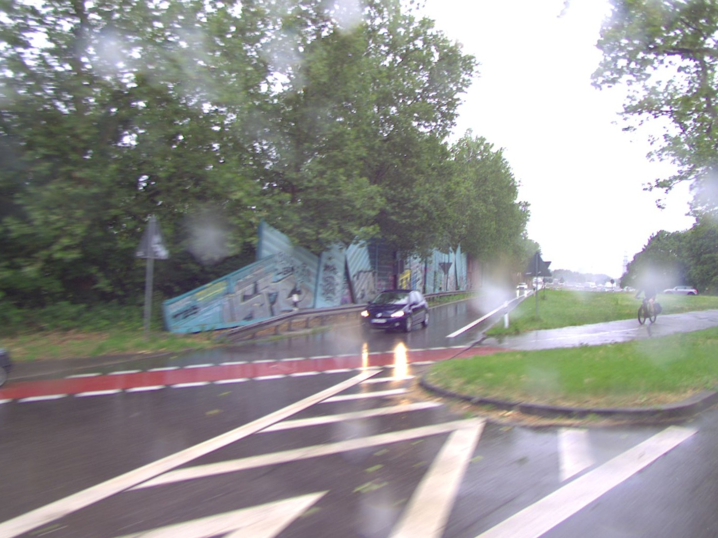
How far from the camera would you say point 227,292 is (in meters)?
16.0

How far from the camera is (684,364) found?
8019 millimetres

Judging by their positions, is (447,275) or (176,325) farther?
(447,275)

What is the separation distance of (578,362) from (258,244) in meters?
12.2

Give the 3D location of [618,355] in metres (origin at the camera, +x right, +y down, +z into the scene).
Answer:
(5.10, 1.63, 10.11)

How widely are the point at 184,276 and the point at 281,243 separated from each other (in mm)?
3916

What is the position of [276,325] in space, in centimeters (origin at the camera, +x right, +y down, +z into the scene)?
(-306, 199, 1842)

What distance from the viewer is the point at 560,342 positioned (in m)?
14.1

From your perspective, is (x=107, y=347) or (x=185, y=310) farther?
(x=185, y=310)

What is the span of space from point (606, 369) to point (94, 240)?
43.8 feet

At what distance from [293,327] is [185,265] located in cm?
447

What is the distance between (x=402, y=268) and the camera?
3026cm

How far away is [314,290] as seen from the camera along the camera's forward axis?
72.7 feet

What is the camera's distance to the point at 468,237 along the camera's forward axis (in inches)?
2518

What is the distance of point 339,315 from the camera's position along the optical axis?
2415 cm

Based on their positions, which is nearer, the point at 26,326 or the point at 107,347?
the point at 107,347

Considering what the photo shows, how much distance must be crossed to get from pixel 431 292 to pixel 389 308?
19.2 m

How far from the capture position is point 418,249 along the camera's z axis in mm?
30061

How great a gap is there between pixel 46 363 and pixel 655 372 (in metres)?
10.7

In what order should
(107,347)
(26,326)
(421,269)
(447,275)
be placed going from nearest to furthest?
(107,347)
(26,326)
(421,269)
(447,275)

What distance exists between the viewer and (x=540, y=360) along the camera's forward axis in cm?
911

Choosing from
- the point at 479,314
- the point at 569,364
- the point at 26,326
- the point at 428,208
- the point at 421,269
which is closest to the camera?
the point at 569,364

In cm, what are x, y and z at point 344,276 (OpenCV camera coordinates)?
(-72, 35, 2533)
